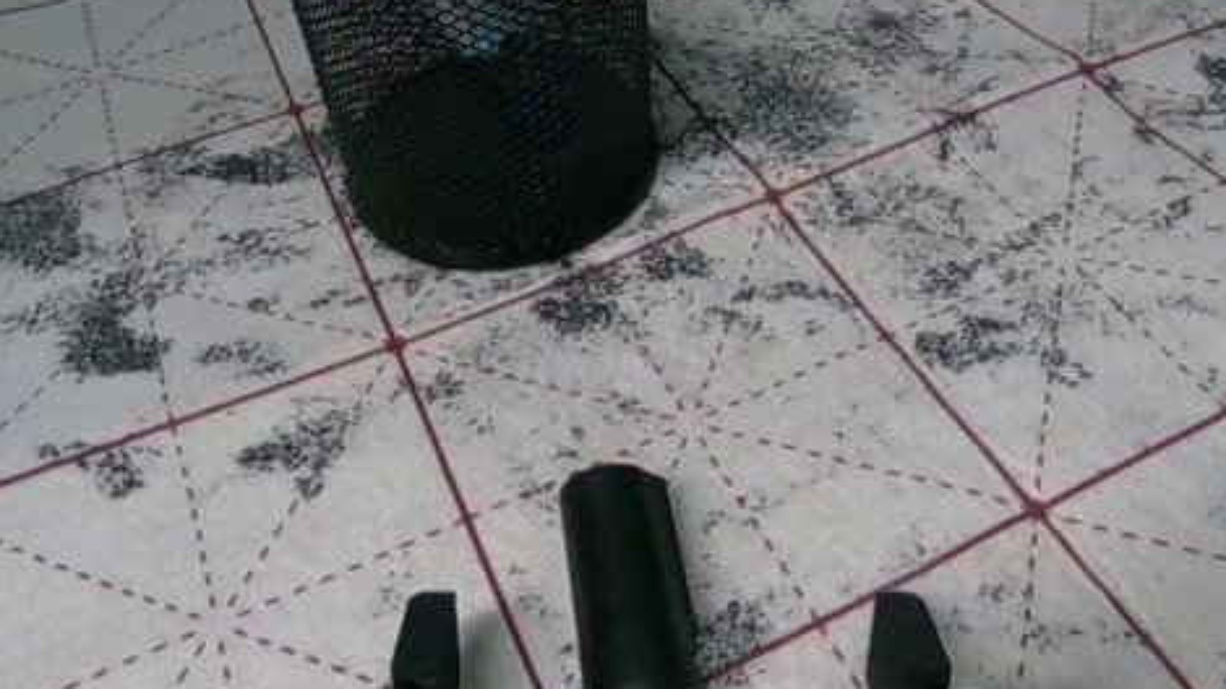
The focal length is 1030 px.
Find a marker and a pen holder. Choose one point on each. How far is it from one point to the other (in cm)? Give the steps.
Marker: pixel (632, 601), depth ≈ 17.5 cm
Pen holder: pixel (470, 6), depth ≈ 20.0 cm
Offset in the image plane ≈ 11.3 cm
Depth offset = 20.0 − 17.5 = 2.5 cm
Straight-line distance = √(offset in the image plane² + depth offset²) = √(11.3² + 2.5²) = 11.6 cm
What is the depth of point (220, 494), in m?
0.214
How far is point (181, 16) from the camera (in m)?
0.336
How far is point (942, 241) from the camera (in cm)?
24.9
